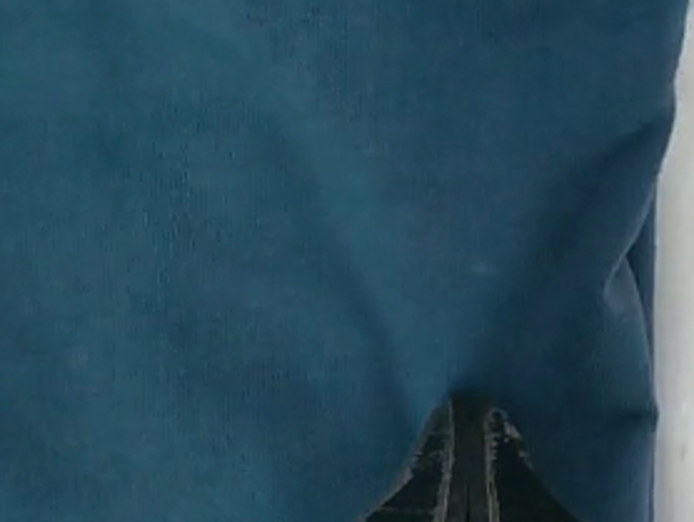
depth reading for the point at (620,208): 13.9 centimetres
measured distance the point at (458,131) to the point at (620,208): 2.6 centimetres
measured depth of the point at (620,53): 13.8 centimetres
